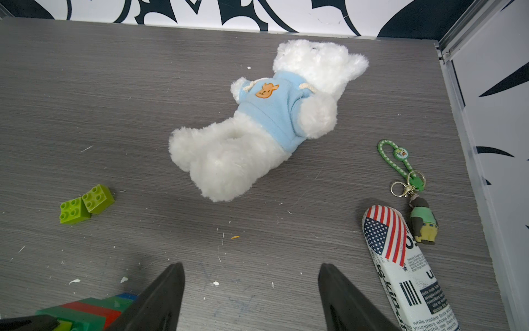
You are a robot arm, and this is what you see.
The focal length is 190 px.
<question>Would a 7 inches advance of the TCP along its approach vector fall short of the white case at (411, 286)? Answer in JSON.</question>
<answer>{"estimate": false}</answer>
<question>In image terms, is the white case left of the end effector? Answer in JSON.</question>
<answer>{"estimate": false}</answer>
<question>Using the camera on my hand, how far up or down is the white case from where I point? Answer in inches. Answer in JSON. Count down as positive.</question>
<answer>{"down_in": 5.2}</answer>
